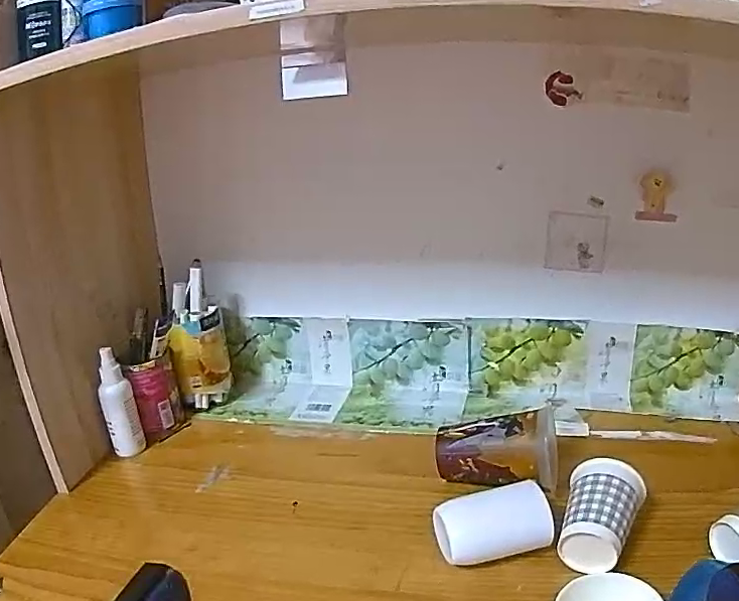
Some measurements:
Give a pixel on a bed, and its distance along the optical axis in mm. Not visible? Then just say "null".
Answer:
null
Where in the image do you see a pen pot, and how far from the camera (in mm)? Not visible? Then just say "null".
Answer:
(154, 394), 721 millimeters
